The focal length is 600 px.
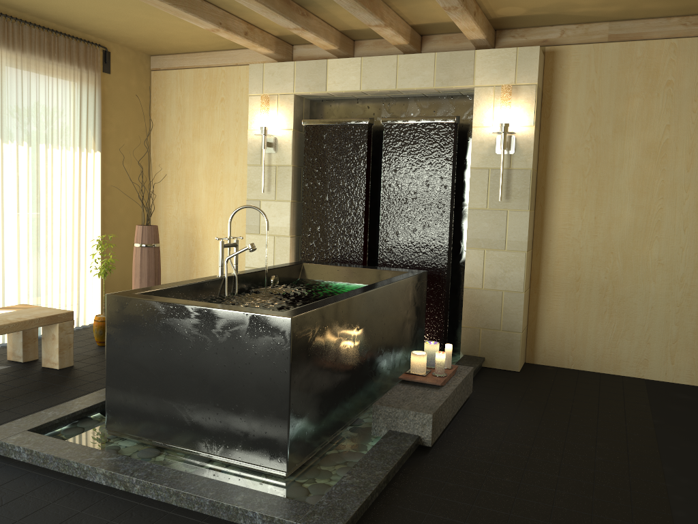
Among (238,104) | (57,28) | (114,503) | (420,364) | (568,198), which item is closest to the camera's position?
(114,503)

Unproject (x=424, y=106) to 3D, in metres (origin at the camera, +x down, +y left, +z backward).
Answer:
(-1.23, -0.63, -5.08)

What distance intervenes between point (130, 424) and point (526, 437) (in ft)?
6.90

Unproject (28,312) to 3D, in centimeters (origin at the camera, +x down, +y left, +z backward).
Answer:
(42, 224, -421)

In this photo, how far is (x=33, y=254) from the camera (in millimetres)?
5054

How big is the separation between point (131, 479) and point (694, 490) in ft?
8.23

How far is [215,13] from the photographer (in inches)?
176

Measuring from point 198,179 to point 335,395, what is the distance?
11.8 feet

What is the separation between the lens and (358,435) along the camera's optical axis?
3.24 m

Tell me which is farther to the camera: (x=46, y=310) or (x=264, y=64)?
(x=264, y=64)

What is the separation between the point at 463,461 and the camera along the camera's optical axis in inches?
118

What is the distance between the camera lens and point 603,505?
260cm

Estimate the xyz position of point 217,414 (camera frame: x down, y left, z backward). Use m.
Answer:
(0.75, 0.62, -2.82)

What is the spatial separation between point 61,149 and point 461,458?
4229 mm

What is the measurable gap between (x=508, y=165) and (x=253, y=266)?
2.41 metres

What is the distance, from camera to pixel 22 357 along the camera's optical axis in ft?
14.4

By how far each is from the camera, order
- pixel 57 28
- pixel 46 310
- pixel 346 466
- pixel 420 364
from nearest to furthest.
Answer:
pixel 346 466 → pixel 420 364 → pixel 46 310 → pixel 57 28

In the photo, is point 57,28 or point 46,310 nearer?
point 46,310

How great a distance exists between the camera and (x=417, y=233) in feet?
16.0

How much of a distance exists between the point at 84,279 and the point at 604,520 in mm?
4727

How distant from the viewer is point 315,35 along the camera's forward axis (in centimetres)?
464

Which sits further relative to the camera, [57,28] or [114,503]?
[57,28]

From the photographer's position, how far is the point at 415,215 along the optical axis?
4.88 metres
